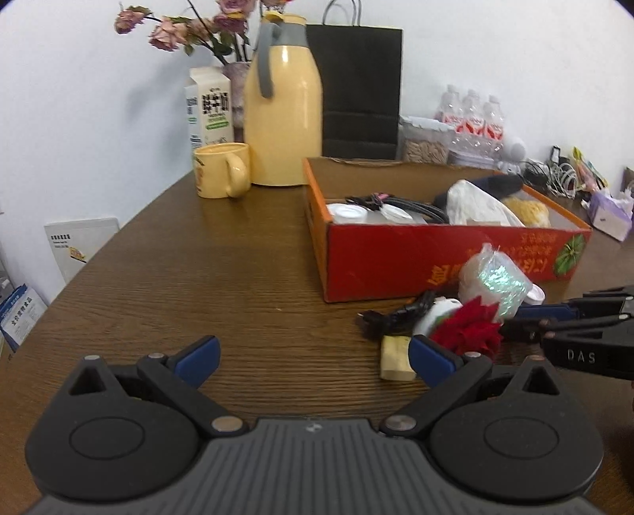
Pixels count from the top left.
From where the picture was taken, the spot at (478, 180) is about thirty-two centimetres away.
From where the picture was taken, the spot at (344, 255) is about twenty-one centimetres away.
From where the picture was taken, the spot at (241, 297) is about twenty-five centimetres away.
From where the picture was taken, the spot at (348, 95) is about fifty-four centimetres away.
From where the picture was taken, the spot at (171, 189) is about fifty-one centimetres away.
